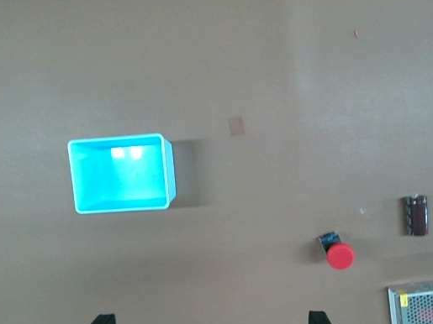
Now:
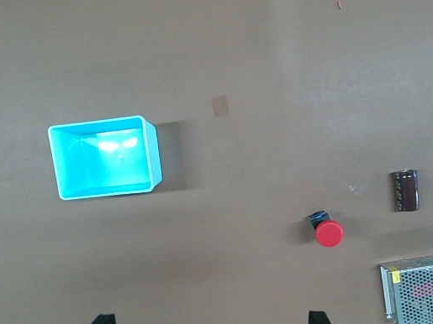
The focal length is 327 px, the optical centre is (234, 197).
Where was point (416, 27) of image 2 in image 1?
[430, 58]
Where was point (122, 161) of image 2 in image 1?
[138, 176]
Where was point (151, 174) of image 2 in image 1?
[167, 190]
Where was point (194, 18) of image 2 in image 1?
[215, 40]
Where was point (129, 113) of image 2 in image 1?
[147, 130]
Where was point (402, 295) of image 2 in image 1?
[409, 318]
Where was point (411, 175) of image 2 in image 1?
[421, 201]
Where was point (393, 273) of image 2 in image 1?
[402, 296]
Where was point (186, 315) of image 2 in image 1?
out of view
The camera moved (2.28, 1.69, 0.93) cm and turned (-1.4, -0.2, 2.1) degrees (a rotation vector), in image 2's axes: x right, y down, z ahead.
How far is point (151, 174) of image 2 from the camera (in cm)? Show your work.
Match in image 1: (167, 190)
Lens distortion: small
Without the rotation = (167, 190) rotated by (1.4, 0.2, -2.1) degrees = (168, 184)
Parallax in x = 168 - 151 = 17 px
Pixels from centre = 168 - 234 = -66 px
Depth = (focal length * move right - pixels from centre * move ahead) / parallax = (327 * 2.28 - (-66) * 0.93) / 17 = (745.56 - (-61.38)) / 17 = 806.94 / 17 = 47.5 cm
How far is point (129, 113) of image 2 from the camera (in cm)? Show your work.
Match in image 1: (147, 130)
Lens distortion: small
Without the rotation = (147, 130) rotated by (1.4, 0.2, -2.1) degrees = (145, 125)
Parallax in x = 145 - 129 = 16 px
Pixels from centre = 145 - 234 = -89 px
Depth = (focal length * move right - pixels from centre * move ahead) / parallax = (327 * 2.28 - (-89) * 0.93) / 16 = (745.56 - (-82.77)) / 16 = 828.33 / 16 = 51.8 cm
